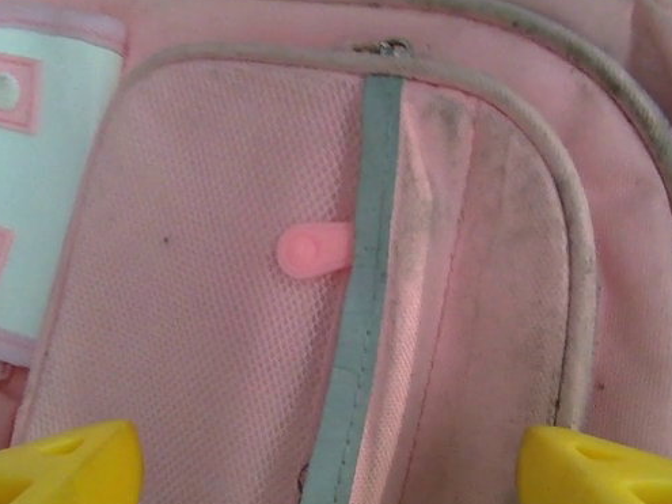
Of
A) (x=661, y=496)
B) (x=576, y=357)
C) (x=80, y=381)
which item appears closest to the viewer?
(x=661, y=496)

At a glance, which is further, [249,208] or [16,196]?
[16,196]

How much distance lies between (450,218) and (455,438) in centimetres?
4.9

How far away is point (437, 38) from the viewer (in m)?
0.143

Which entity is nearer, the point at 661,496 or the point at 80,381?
the point at 661,496

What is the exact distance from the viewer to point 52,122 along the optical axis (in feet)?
0.608

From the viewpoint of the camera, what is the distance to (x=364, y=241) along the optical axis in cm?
12.4

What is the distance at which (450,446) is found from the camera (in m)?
0.116

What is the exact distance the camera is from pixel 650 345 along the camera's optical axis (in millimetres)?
110

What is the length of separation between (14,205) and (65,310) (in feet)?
0.185

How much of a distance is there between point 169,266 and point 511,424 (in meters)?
0.094

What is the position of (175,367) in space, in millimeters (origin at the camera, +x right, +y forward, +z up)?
(-42, 138, -30)

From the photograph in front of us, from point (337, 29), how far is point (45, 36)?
114 mm

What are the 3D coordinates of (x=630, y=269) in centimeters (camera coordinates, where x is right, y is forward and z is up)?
(6.3, 11.4, -0.4)

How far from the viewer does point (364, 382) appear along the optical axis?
0.118 meters

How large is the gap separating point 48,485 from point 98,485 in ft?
0.036

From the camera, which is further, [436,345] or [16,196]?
[16,196]

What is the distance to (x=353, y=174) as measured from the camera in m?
0.132

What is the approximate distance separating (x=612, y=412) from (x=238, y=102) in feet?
0.388

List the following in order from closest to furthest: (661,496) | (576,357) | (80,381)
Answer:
(661,496) → (576,357) → (80,381)

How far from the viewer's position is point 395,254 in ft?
0.399

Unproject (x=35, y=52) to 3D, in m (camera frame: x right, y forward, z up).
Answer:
(-0.110, 0.192, 0.073)

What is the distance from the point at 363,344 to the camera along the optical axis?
4.71 inches
